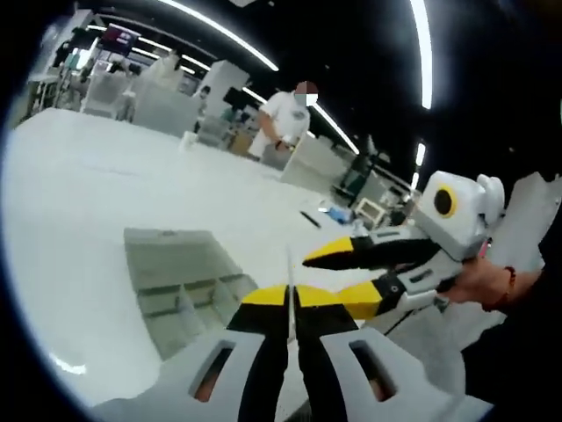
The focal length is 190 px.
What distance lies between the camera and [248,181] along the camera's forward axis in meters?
0.843

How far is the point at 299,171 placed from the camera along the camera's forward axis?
1.288m

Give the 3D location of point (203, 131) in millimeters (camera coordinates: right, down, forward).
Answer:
(-1329, -1138, 2526)

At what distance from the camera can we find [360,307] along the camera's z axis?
0.366 feet

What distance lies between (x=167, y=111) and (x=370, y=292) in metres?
1.321

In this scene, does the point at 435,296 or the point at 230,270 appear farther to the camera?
the point at 230,270

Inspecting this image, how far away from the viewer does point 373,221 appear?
1.209m

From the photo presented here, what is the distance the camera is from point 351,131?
5.018m

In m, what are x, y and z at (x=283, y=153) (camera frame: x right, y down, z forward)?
(-0.051, -0.457, 1.620)

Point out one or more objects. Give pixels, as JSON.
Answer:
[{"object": "thin clear divider", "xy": [289, 264]}]

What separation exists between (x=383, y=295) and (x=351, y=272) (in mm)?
476

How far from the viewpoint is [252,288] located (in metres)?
0.244

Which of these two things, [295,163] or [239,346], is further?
[295,163]

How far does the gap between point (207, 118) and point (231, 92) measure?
3.890 ft

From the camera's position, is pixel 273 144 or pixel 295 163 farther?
pixel 273 144

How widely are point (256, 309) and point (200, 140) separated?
3.012 metres

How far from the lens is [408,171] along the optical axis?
4761mm

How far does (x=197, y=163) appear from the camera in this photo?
69.7 cm
